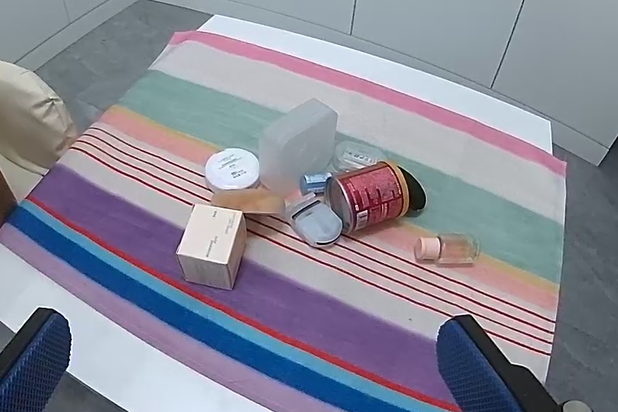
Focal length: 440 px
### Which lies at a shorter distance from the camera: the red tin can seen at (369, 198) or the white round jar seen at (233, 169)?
The red tin can.

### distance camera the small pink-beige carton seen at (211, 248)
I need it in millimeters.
Around 346 mm.

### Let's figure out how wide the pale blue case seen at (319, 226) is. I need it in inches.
Around 2.2 in.

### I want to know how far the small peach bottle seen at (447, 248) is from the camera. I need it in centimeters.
Around 37.7 cm.

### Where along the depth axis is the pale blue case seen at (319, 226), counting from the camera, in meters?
Around 0.399 m.

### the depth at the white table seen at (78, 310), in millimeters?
Around 362 mm.

